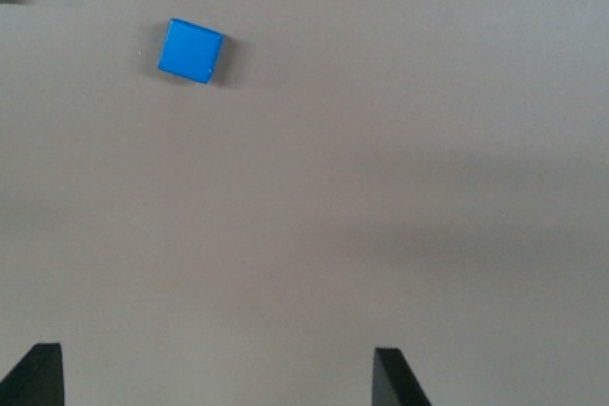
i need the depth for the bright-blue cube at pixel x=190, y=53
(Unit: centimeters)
49.8 cm
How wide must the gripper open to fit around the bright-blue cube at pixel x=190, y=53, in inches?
2.0 in
